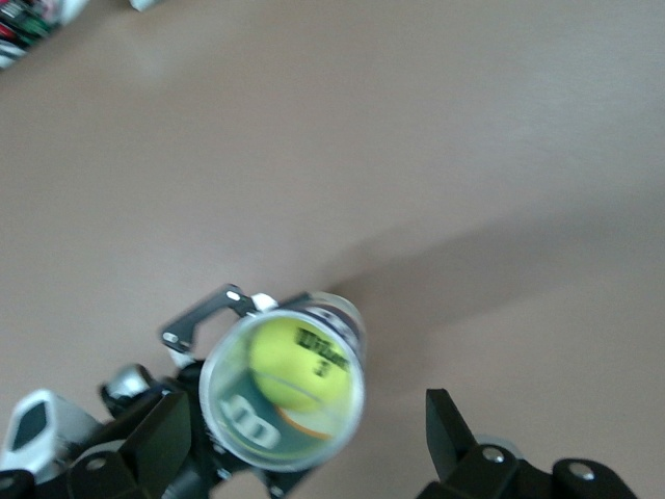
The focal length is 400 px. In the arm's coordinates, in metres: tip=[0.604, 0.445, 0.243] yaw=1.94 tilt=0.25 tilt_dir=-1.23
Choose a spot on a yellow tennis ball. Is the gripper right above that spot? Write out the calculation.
Yellow tennis ball: pixel (299, 363)
Spot straight below the gripper: (335, 356)
Gap right in the picture: about -0.020 m
Gap up in the picture: about -0.005 m
Picture right, in the arm's axes = (cos(yaw), sin(yaw)) = (cos(1.94), sin(1.94)) = (-0.361, 0.933)
Picture up, in the arm's axes = (-sin(yaw), cos(yaw)) = (-0.933, -0.361)
Move = gap right * picture right + gap up * picture up = -0.020 * (-0.361, 0.933) + (-0.005) * (-0.933, -0.361) = (0.012, -0.017) m
Target = tip + move = (0.604, 0.445) + (0.012, -0.017) = (0.616, 0.428) m
Length of the move = sqrt(0.012^2 + (-0.017)^2) = 0.021 m
Lined up (within 0.02 m)? 0.021 >= 0.02, so no
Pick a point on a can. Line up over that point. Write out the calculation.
Can: pixel (275, 400)
Spot straight below the gripper: (335, 356)
Gap right in the picture: about -0.034 m
Gap up in the picture: about -0.028 m
Picture right, in the arm's axes = (cos(yaw), sin(yaw)) = (cos(1.94), sin(1.94)) = (-0.361, 0.933)
Picture up, in the arm's axes = (-sin(yaw), cos(yaw)) = (-0.933, -0.361)
Move = gap right * picture right + gap up * picture up = -0.034 * (-0.361, 0.933) + (-0.028) * (-0.933, -0.361) = (0.038, -0.022) m
Target = tip + move = (0.604, 0.445) + (0.038, -0.022) = (0.642, 0.423) m
Length of the move = sqrt(0.038^2 + (-0.022)^2) = 0.044 m
Lined up already (within 0.02 m)? 0.044 >= 0.02, so no
